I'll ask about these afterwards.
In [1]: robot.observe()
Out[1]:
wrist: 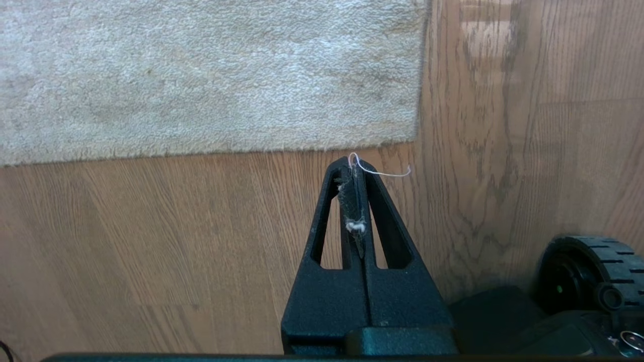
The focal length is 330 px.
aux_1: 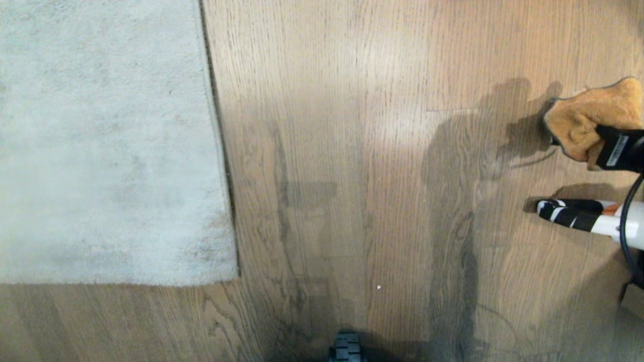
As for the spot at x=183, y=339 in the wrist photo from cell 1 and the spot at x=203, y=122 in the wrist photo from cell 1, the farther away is the spot at x=183, y=339 in the wrist photo from cell 1.
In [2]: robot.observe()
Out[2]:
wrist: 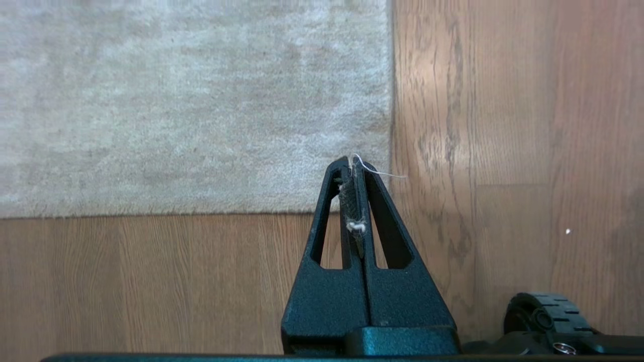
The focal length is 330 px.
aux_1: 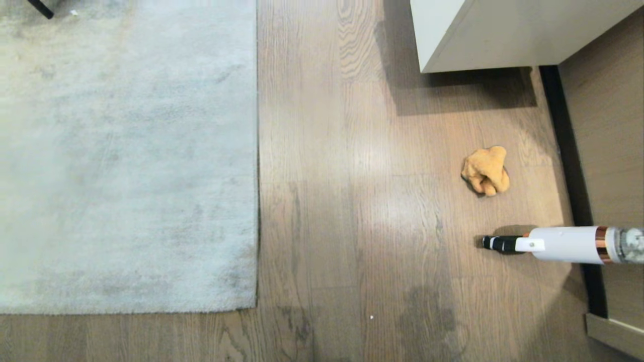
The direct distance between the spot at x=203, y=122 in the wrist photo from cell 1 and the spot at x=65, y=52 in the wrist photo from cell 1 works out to 189 millimeters.
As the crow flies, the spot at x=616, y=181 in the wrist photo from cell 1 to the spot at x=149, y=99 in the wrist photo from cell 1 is 646 millimeters.
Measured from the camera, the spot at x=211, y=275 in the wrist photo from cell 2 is 591 millimeters away.
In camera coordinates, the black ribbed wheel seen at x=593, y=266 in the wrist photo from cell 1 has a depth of 414 millimeters.
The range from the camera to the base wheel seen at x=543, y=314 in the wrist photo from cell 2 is 479 millimeters.
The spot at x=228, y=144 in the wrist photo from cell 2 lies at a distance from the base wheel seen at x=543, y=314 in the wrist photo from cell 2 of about 562 millimeters.
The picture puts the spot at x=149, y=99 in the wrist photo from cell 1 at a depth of 427 millimeters.
